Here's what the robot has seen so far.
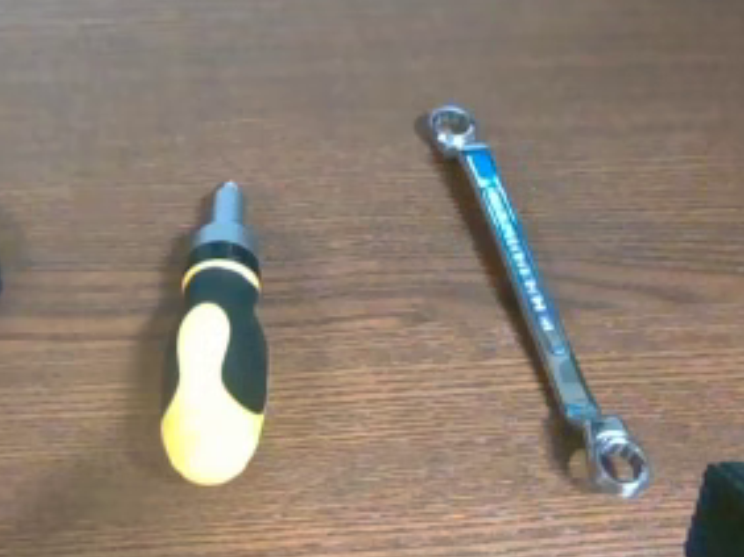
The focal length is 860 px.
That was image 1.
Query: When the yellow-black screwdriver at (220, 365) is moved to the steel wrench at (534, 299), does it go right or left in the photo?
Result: right
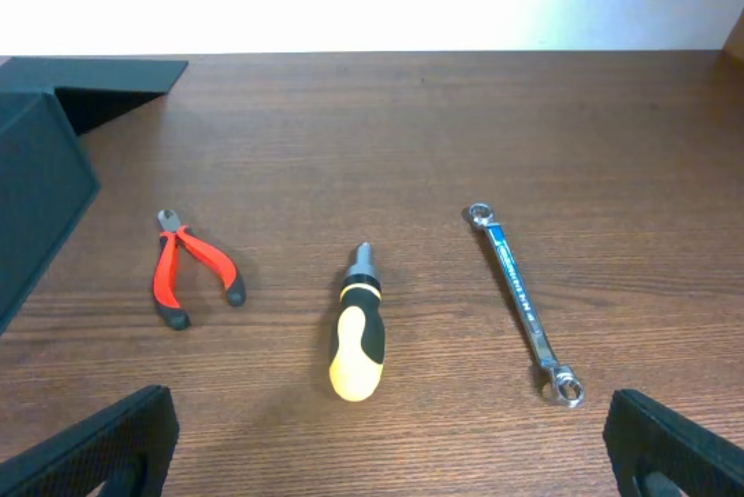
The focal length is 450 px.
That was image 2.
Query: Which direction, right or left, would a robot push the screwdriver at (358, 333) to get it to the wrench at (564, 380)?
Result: right
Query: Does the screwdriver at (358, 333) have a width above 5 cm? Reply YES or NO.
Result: NO
